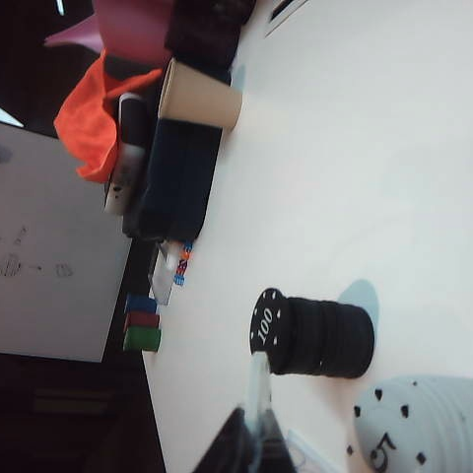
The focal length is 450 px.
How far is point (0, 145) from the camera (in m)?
1.797
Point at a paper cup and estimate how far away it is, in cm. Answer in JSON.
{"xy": [193, 98], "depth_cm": 54.3}
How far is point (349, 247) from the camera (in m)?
0.266
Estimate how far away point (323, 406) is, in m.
0.257
